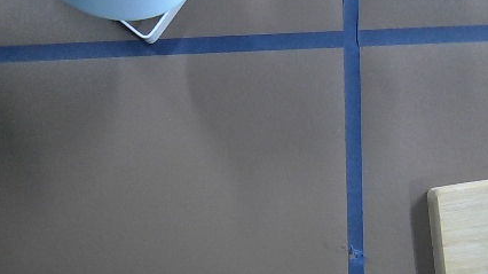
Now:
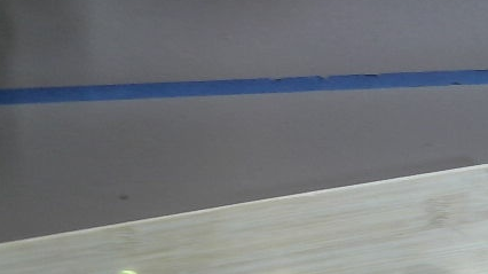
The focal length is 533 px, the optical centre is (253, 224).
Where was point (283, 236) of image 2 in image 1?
out of view
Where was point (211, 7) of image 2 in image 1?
out of view
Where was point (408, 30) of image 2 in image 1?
out of view
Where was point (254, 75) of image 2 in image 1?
out of view
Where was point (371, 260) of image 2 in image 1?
out of view
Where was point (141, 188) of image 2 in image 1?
out of view
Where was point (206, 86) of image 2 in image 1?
out of view
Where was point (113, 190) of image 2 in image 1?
out of view
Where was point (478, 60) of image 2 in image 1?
out of view
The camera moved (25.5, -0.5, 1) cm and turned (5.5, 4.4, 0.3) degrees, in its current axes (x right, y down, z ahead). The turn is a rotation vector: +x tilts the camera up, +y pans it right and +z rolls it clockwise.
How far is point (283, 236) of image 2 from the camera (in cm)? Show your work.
Match in image 1: out of view, so can't triangulate
Depth by eye ≈ 32.8 cm
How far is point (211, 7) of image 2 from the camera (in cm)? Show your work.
Match in image 1: out of view, so can't triangulate
Depth by eye ≈ 34.3 cm
